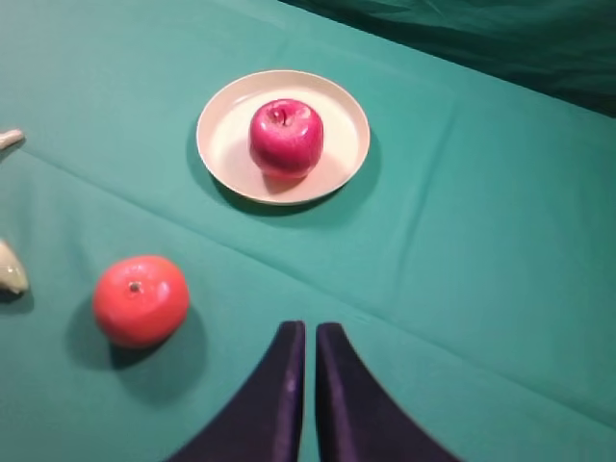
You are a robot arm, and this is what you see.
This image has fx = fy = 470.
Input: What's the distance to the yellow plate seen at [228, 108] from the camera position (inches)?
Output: 21.1 inches or so.
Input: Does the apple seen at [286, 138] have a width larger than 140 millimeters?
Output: nope
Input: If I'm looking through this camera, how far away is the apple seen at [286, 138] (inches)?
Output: It's roughly 17.3 inches from the lens.
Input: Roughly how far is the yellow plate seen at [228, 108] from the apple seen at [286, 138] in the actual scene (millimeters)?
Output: Close to 129 millimeters.
